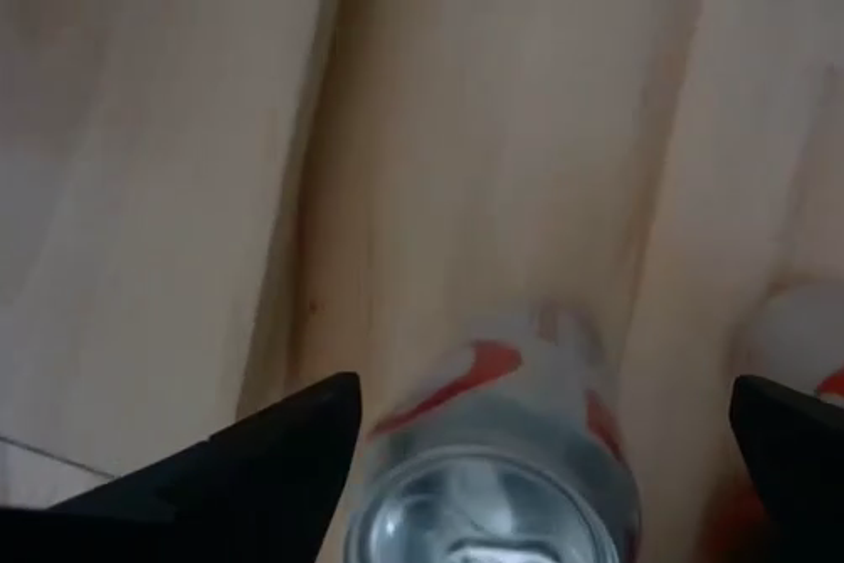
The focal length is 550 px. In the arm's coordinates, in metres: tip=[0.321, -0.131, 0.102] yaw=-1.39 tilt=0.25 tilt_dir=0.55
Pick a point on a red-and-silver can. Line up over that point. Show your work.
Red-and-silver can: at (495, 506)
Spot straight below the gripper: (552, 393)
Offset right in the picture ≈ -0.010 m
Offset up in the picture ≈ -0.018 m
Picture right, in the arm's axes = (cos(yaw), sin(yaw)) = (cos(-1.39), sin(-1.39)) = (0.180, -0.984)
Picture up, in the arm's axes = (-sin(yaw), cos(yaw)) = (0.984, 0.180)
Move = offset right × picture right + offset up × picture up = -0.010 × (0.180, -0.984) + (-0.018) × (0.984, 0.180) = (-0.020, 0.007) m
Goal = tip + move = (0.321, -0.131) + (-0.020, 0.007) = (0.301, -0.124) m
Length of the move = √((-0.020)² + 0.007²) = 0.021 m
Lined up to begin with (within 0.02 m)? 0.021 ≥ 0.02, so no
